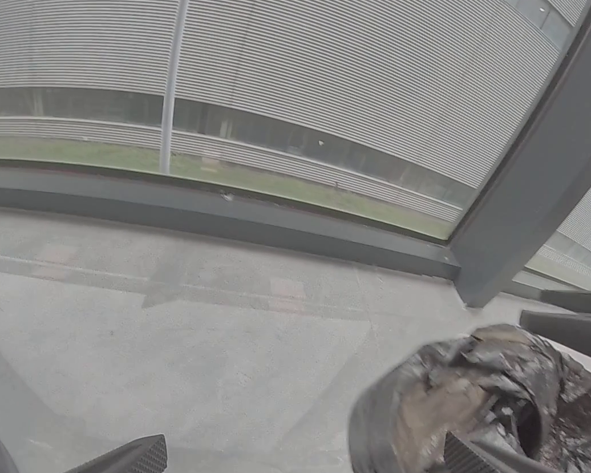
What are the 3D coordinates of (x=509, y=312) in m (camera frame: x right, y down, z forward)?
(0.544, 0.173, 0.631)

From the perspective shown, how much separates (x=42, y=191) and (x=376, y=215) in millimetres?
634

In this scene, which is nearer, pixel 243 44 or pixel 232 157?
pixel 243 44

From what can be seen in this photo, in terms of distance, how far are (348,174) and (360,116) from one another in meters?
0.11

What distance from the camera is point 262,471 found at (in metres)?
0.24

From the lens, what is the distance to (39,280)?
0.34m

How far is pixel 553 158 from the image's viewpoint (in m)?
0.44

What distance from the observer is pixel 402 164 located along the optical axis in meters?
0.56

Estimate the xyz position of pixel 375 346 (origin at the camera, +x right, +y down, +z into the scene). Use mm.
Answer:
(123, 166, 423)

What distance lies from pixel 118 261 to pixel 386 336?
0.43 metres

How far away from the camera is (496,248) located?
53.9 cm

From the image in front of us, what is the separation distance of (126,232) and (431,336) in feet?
1.83

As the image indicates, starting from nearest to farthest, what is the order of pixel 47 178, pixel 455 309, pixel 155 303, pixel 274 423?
pixel 274 423, pixel 155 303, pixel 47 178, pixel 455 309

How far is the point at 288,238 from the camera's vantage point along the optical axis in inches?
20.93

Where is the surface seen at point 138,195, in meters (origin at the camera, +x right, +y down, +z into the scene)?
(-0.265, -0.076, 0.476)

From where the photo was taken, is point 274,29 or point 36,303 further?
point 274,29

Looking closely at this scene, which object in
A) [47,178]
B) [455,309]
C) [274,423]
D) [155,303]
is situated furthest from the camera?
[455,309]

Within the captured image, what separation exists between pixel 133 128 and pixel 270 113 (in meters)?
0.23

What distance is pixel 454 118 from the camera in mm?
510

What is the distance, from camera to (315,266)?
53.1cm

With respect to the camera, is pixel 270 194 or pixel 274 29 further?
pixel 270 194

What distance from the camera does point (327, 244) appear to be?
0.55 m

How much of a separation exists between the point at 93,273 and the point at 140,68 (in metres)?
0.32
